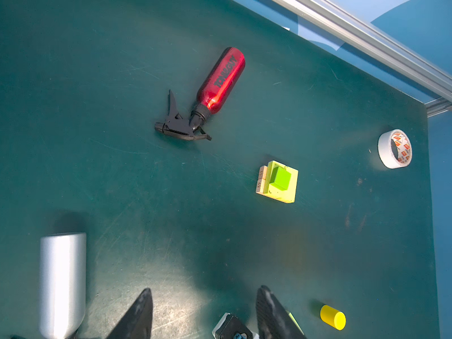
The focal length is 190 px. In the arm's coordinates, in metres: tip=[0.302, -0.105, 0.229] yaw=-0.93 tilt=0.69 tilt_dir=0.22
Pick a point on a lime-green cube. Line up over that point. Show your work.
Lime-green cube: pixel (280, 178)
Going straight down, the gripper lands at: (158, 241)
Offset right in the image ≈ 0.205 m
Offset up in the image ≈ 0.098 m
Image right, in the arm's axes = (cos(yaw), sin(yaw)) = (cos(-0.93), sin(-0.93)) = (0.598, -0.802)
Image up, in the arm's axes = (-sin(yaw), cos(yaw)) = (0.802, 0.598)
Move = offset right × image right + offset up × image up = 0.205 × (0.598, -0.802) + 0.098 × (0.802, 0.598) = (0.201, -0.106) m
New position = tip + move = (0.302, -0.105) + (0.201, -0.106) = (0.503, -0.211) m
Length of the move = √(0.201² + (-0.106)²) = 0.227 m
Lined up already (within 0.02 m)? 0.227 ≥ 0.02, so no
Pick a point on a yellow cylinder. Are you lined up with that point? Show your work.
Yellow cylinder: pixel (333, 317)
Going straight down, the gripper lands at: (158, 241)
Offset right in the image ≈ 0.326 m
Offset up in the image ≈ -0.140 m
Image right, in the arm's axes = (cos(yaw), sin(yaw)) = (cos(-0.93), sin(-0.93)) = (0.598, -0.802)
Image up, in the arm's axes = (-sin(yaw), cos(yaw)) = (0.802, 0.598)
Move = offset right × image right + offset up × image up = 0.326 × (0.598, -0.802) + (-0.140) × (0.802, 0.598) = (0.083, -0.345) m
New position = tip + move = (0.302, -0.105) + (0.083, -0.345) = (0.385, -0.450) m
Length of the move = √(0.083² + (-0.345)²) = 0.355 m
Lined up (within 0.02 m)? 0.355 ≥ 0.02, so no
